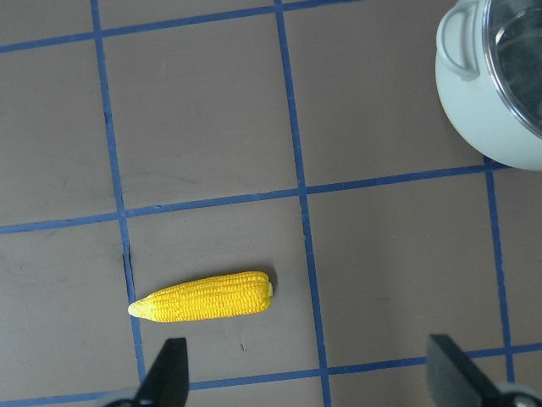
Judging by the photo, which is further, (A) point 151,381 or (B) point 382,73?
(B) point 382,73

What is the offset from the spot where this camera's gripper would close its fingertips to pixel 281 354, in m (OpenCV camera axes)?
(-0.003, 0.140, 0.355)

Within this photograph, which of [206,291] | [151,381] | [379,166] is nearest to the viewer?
[151,381]

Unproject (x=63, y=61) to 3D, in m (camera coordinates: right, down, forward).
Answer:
(-0.278, -0.186, 0.515)

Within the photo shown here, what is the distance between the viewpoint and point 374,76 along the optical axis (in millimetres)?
503

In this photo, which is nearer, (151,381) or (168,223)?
(151,381)

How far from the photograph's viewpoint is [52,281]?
52.2 cm

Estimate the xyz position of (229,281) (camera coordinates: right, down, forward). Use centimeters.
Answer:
(-5.6, 9.6, 47.9)

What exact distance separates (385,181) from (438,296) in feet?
0.534

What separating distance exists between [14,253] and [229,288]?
0.301m

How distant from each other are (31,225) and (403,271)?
49.5cm

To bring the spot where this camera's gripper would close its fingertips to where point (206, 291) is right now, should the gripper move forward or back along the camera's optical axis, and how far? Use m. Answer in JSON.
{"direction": "forward", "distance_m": 0.314}

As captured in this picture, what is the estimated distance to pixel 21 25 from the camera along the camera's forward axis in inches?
20.31

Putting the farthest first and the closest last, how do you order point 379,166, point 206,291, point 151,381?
point 379,166
point 206,291
point 151,381

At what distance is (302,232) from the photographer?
51.1 cm

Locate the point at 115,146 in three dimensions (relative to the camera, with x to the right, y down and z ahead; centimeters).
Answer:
(-21.0, -7.4, 51.6)

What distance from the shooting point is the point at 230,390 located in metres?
0.518

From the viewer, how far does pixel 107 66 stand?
514mm

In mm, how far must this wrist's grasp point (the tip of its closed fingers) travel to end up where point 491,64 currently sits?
333

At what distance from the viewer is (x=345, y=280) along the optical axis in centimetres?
51.0

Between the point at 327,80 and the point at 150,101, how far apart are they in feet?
0.761

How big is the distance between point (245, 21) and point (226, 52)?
0.047 meters

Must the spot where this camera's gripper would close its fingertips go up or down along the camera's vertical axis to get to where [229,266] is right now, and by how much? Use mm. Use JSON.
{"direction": "down", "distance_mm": 25}

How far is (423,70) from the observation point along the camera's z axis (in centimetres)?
50.1

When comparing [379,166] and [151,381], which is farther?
[379,166]

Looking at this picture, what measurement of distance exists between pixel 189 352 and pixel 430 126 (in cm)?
43.1

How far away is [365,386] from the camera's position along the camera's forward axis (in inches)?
20.16
